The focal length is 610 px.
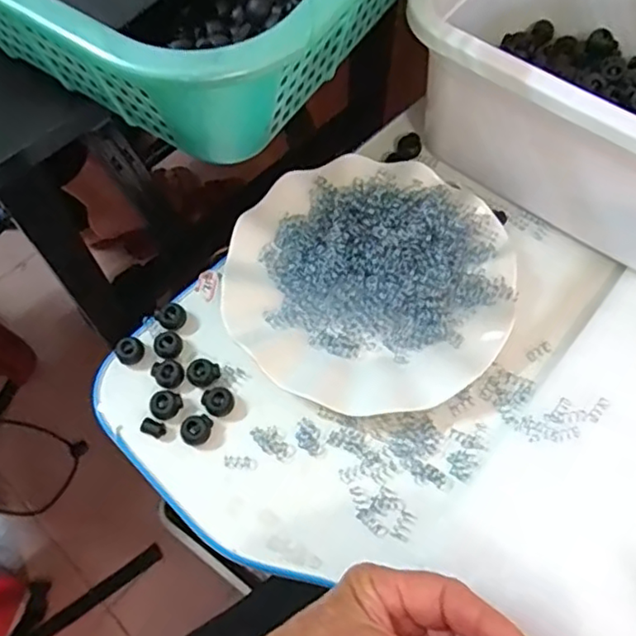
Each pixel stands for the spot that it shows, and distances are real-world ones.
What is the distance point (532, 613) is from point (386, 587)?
9.2cm

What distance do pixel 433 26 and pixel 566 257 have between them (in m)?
0.183

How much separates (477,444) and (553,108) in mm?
198

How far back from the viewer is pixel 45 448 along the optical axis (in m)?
1.049

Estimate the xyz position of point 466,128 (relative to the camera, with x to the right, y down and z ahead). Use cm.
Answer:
(10.3, -13.1, 42.2)

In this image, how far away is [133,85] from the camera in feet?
0.952

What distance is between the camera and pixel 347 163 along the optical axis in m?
0.435

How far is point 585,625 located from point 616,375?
146 mm

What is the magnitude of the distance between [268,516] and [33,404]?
834 millimetres

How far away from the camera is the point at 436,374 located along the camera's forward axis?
0.374 m

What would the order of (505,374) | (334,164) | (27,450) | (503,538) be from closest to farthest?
(503,538)
(505,374)
(334,164)
(27,450)

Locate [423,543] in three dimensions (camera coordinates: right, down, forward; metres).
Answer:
(0.059, 0.127, 0.344)

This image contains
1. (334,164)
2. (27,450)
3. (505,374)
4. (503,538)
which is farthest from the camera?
(27,450)

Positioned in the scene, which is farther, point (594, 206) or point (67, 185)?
point (67, 185)

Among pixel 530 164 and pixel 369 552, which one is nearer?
pixel 369 552

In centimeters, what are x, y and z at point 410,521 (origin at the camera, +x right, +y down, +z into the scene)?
(5.3, 11.7, 34.9)

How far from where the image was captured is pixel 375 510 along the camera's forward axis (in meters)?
0.351

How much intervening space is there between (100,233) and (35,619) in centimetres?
61.5

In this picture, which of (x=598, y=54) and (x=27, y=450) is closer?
(x=598, y=54)

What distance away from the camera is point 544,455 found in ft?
1.167

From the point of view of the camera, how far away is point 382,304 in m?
0.391

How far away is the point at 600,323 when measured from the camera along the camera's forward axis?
0.398 metres

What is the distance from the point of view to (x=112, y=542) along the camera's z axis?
95.8 centimetres
